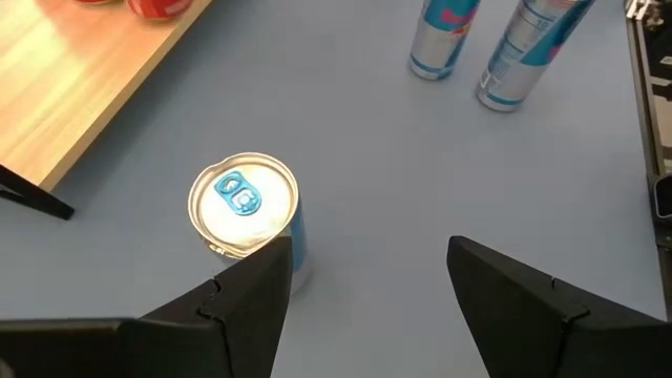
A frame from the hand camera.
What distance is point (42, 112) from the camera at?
The camera sees point (42, 112) at a depth of 0.281 metres.

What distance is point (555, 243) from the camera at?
The camera sees point (555, 243) at a depth of 0.298 metres.

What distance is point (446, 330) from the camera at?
The camera sees point (446, 330) at a depth of 0.257 metres.

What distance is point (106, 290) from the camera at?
The camera sees point (106, 290) at a depth of 0.260 metres.

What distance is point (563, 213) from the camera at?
The camera sees point (563, 213) at a depth of 0.313 metres.

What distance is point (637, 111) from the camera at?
The camera sees point (637, 111) at a depth of 0.380 metres.

